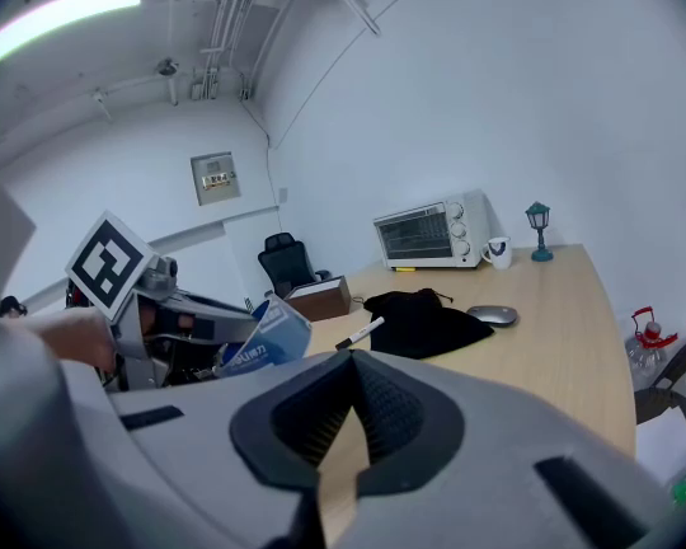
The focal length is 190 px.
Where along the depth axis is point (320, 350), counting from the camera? Roughly 46.0 cm.
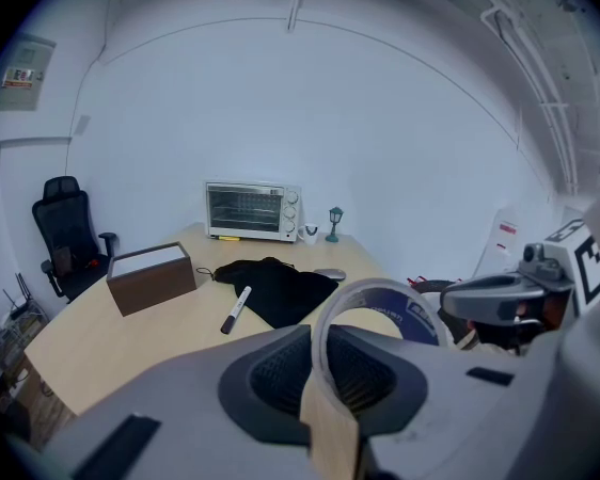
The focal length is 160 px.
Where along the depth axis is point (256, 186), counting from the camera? Roughly 62.8 cm.
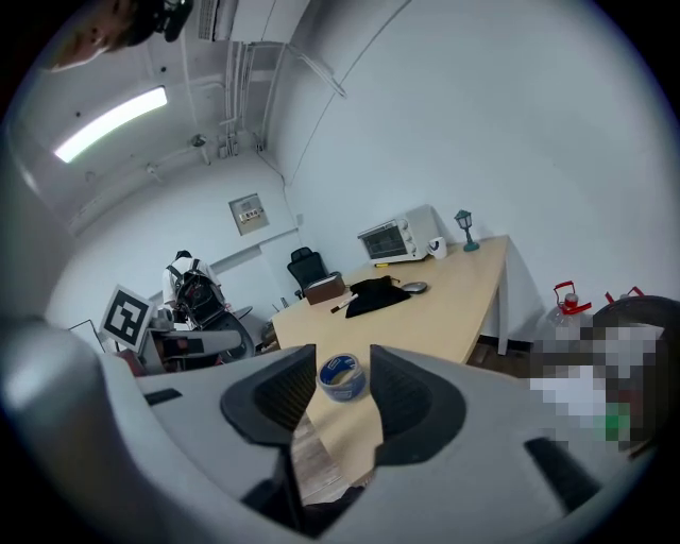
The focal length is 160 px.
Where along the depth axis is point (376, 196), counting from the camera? Roughly 112.1 cm.
